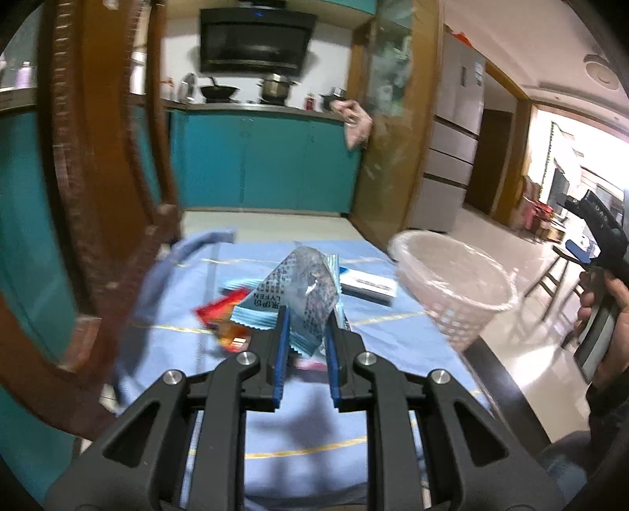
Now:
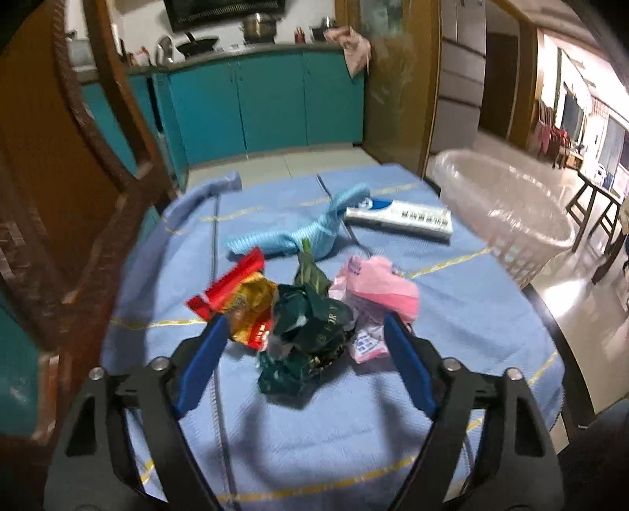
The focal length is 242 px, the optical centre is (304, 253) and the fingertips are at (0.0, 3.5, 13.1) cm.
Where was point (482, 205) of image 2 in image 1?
[422, 276]
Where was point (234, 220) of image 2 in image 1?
[228, 265]
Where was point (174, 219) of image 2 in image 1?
[180, 254]
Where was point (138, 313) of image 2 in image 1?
[144, 316]
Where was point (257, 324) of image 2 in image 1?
[236, 336]
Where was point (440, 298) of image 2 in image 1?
[374, 342]
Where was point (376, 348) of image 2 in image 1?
[319, 362]
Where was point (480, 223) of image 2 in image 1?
[422, 291]
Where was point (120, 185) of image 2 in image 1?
[151, 217]
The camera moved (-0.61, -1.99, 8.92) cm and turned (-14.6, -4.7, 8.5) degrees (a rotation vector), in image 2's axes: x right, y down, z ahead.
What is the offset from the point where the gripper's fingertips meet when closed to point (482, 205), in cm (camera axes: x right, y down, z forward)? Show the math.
Match in image 1: (422, 276)
Lens distortion: too large to triangulate
Depth ~ 22.8 cm
Right of the camera ~ 21.2 cm
Down from the camera ~ -5.7 cm
From the fingertips = (right, down, depth) - fingertips = (21.2, -5.7, 22.8) - (0.0, 3.5, 13.1) = (21.2, -9.2, 9.7) cm
Would closing now pinch that exact spot? no
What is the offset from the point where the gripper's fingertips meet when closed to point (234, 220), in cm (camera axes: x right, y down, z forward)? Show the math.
Match in image 1: (228, 265)
Lens distortion: small
Corrected for the turn = (228, 265) rotated by (14.6, 4.7, -8.5) degrees = (246, 213)
Shift in x = 246 - 234 = 12 px
Pixels from centre = 246 - 304 = -58 px
Depth = (focal length * move right - pixels from centre * move ahead) / shift = (242 * (-0.61) - (-58) * 8.92) / 12 = (-147.62 - (-517.36)) / 12 = 369.74 / 12 = 30.8 cm
Right of the camera ~ -9.3 cm
Down from the camera ~ -4.3 cm
From the fingertips = (right, down, depth) - fingertips = (-9.3, -4.3, 30.8) - (0.0, 3.5, 13.1) = (-9.3, -7.8, 17.7) cm
Would closing now pinch that exact spot? no
